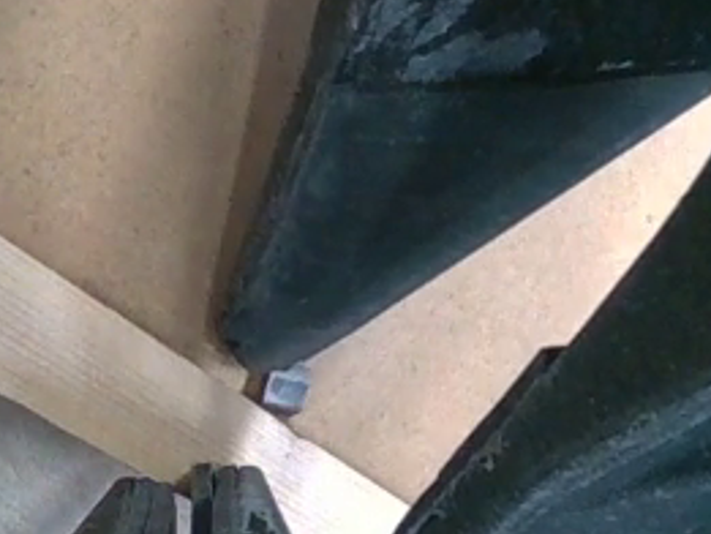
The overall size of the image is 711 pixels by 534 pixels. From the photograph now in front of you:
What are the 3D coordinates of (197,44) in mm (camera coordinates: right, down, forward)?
(-20, -27, 144)

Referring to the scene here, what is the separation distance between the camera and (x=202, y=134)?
0.481 feet

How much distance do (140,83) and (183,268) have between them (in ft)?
0.080

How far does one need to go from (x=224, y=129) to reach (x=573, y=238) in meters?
0.078

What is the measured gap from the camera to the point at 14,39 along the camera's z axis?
127 mm

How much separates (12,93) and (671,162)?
0.133 m

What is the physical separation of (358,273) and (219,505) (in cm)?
3.6

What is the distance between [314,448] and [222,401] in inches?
0.72

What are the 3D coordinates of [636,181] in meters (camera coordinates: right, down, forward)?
(0.049, -0.015, 0.214)

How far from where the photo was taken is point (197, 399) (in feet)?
0.469

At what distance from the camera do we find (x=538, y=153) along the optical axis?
14.5 centimetres

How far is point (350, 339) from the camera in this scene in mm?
172

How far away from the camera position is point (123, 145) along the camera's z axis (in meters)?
0.139

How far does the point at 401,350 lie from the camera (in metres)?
0.180

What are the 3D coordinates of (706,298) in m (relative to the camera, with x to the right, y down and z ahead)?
(0.024, 0.002, 0.083)

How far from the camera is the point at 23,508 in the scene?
149 millimetres

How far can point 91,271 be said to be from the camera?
5.48 inches

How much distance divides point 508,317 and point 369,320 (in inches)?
1.76
